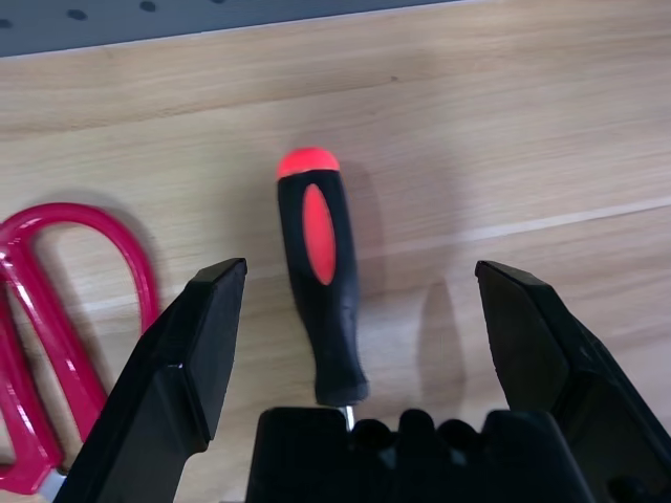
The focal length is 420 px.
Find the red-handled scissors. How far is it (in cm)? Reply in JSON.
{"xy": [38, 453], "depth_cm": 13.5}
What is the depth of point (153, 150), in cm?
15.7
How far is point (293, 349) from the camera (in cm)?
14.9
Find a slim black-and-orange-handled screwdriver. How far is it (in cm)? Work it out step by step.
Location: (310, 191)
Edges: (294, 294), (358, 284)
Size in the image = √((358 - 294)² + (294 - 284)²) = 65 px
True size ≈ 2.1 cm
Depth = focal length × true size / size in the image = 420 × 2.1 / 65 = 13.6 cm
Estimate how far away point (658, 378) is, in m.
0.152
